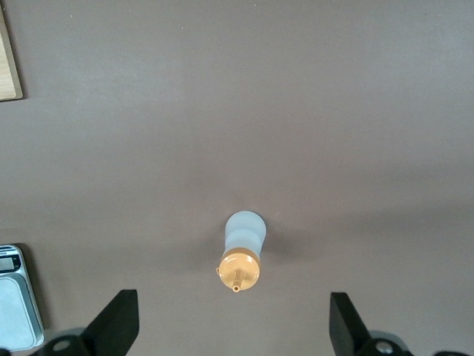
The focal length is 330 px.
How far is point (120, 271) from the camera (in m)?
0.599
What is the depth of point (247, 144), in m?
0.545
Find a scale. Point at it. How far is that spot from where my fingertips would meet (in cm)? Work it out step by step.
Where the fingertips would meet: pixel (236, 298), depth ≈ 16.4 cm
Scale: pixel (14, 328), depth ≈ 58.6 cm
Ahead = object depth − fingertip depth = 58.6 − 16.4 = 42.2 cm
Right of the fingertips ≈ -42.9 cm
Down from the fingertips ≈ 20.9 cm
Total distance = √(ahead² + right² + down²) = √(42.2² + (-42.9)² + 20.9²) = 63.7 cm
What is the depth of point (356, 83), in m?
0.521
